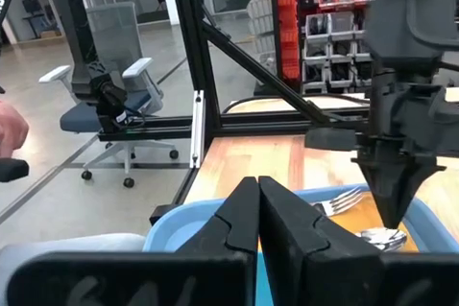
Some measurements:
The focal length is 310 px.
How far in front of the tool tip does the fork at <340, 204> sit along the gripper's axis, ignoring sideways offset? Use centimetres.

25.3

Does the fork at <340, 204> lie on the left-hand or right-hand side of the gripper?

right

